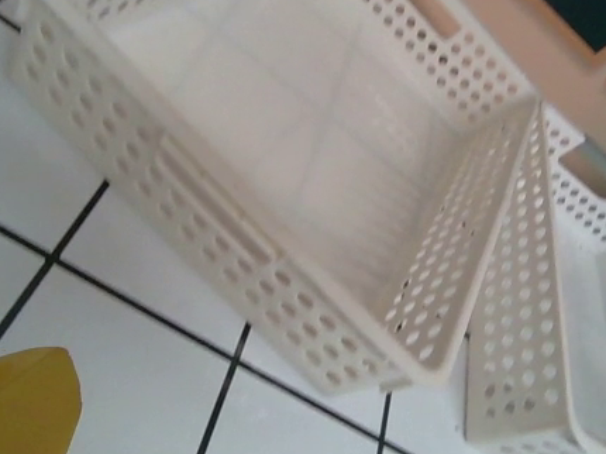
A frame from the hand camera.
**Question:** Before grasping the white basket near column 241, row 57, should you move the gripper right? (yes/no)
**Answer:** No.

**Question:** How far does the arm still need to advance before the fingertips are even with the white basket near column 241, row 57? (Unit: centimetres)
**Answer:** 31.5cm.

